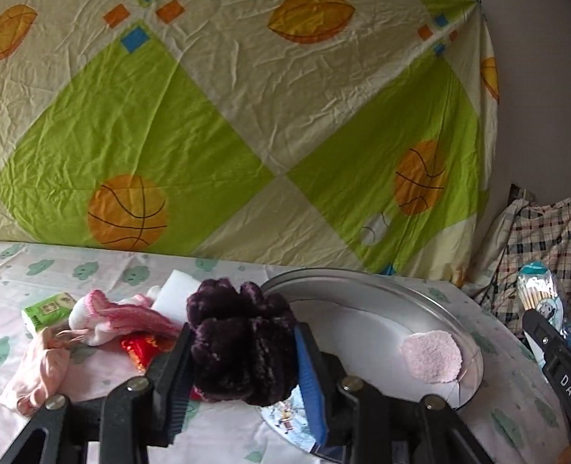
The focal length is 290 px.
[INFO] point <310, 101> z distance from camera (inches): 16.9
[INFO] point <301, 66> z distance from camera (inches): 15.9
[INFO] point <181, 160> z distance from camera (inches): 16.1
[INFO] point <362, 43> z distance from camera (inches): 16.1
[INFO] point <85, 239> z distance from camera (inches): 16.5
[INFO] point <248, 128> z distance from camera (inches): 16.5
